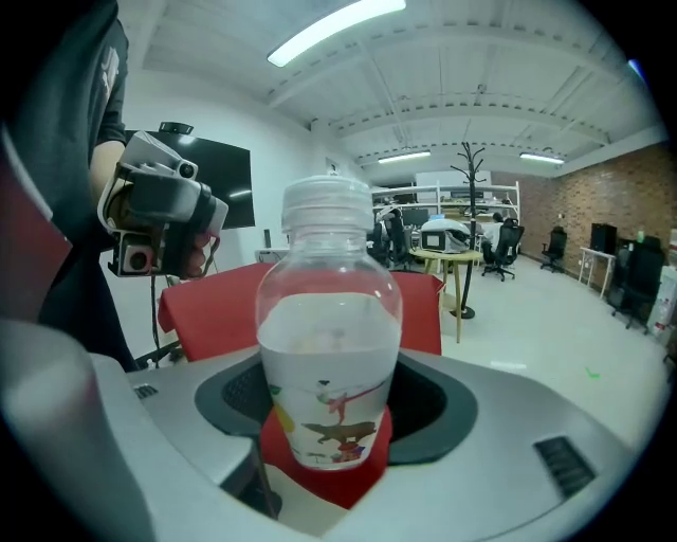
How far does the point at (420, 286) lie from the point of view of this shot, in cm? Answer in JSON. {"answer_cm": 45.2}
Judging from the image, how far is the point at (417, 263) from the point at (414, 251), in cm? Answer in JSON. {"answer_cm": 237.0}
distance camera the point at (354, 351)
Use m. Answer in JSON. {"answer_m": 0.067}
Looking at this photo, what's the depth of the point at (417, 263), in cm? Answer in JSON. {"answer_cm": 326.2}
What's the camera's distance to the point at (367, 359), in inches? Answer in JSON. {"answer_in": 2.7}
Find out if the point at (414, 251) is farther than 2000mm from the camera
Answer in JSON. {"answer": false}
